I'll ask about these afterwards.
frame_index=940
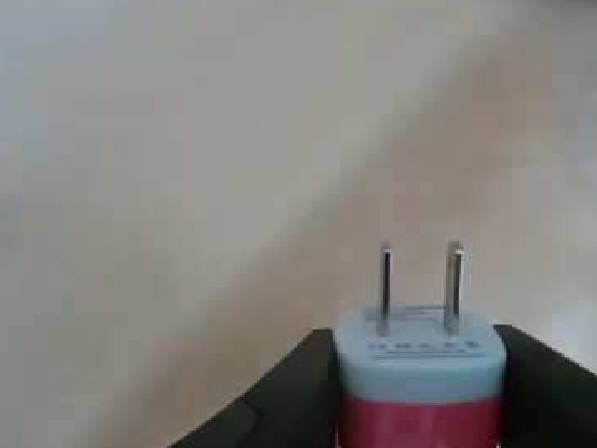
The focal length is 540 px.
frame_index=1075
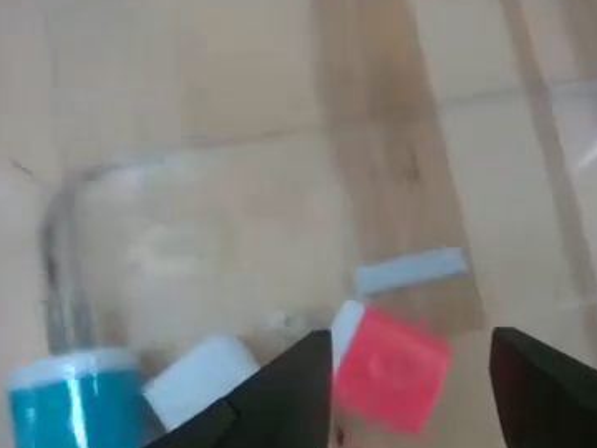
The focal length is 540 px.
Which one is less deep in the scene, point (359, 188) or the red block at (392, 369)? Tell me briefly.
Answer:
The red block at (392, 369).
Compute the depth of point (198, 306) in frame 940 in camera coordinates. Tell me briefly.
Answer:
Around 6 in.
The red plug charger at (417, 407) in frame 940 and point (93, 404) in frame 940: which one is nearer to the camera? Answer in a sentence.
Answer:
That would be the red plug charger at (417, 407) in frame 940.
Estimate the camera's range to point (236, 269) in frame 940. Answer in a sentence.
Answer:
The depth is 6 in.
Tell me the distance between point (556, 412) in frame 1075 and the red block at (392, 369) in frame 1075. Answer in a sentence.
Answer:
They're about 3 in apart.
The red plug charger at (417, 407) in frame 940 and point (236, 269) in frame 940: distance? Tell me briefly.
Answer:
About 3 in, straight-line.
